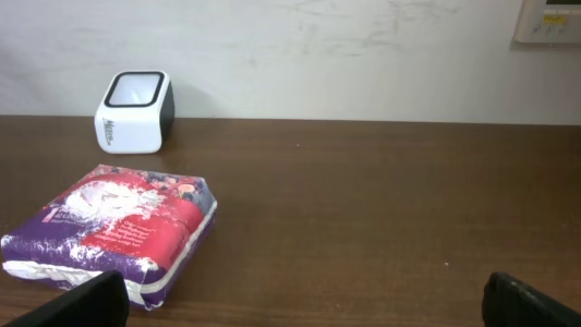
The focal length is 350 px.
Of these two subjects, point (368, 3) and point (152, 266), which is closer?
point (152, 266)

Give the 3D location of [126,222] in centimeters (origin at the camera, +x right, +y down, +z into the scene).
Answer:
(-13.3, 4.9, 29.3)

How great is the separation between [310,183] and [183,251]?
0.203 meters

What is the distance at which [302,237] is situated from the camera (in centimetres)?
36.3

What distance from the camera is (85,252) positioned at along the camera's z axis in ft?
0.882

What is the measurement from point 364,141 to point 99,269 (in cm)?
40.7

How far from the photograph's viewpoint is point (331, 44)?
56.9cm

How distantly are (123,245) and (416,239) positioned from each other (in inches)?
10.74

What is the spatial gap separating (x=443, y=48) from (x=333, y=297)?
1.487 ft

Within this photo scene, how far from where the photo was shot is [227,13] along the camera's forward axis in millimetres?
552

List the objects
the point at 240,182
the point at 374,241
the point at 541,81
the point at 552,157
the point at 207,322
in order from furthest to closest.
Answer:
the point at 541,81 > the point at 552,157 > the point at 240,182 > the point at 374,241 > the point at 207,322

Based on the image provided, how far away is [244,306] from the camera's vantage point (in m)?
0.291

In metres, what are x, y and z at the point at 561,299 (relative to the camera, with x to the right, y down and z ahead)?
(0.233, 0.116, 0.294)

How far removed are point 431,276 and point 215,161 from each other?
0.315 m

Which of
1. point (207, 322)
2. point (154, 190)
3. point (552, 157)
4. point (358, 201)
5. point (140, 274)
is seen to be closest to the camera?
point (140, 274)

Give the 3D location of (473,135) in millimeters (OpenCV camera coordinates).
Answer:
(308, -47, 581)

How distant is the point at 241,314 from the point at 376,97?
445 mm

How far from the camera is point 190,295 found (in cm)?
30.0

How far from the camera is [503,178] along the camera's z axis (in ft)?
1.524

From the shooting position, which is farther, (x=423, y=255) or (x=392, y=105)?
(x=392, y=105)

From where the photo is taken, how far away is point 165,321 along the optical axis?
0.279m

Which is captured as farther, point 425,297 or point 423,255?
point 423,255

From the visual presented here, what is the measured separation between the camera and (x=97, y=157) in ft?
1.672
